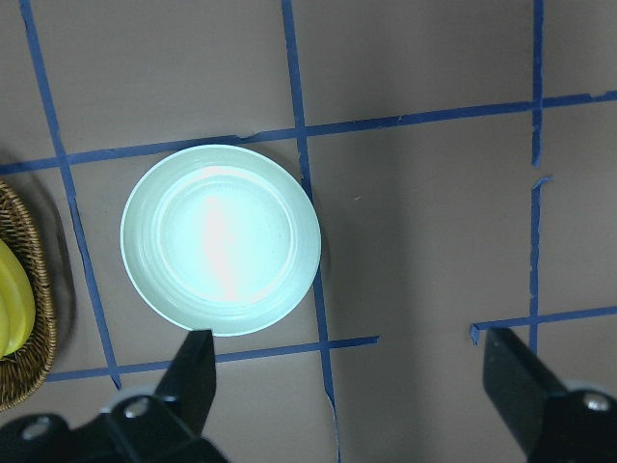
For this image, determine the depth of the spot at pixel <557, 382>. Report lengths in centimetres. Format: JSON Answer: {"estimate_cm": 11.1}
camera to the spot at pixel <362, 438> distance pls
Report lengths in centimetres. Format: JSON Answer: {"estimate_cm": 54.2}
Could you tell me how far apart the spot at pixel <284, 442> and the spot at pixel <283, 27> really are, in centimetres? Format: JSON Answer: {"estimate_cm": 45.9}
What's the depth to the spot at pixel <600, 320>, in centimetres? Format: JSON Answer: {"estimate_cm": 51.6}
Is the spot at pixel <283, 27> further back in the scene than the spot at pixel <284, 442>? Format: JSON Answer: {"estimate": false}
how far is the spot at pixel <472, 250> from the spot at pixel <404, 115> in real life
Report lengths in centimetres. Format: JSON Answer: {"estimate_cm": 16.3}
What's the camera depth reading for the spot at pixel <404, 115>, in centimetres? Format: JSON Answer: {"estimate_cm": 44.9}
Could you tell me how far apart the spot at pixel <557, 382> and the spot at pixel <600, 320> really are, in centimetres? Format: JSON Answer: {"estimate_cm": 49.0}
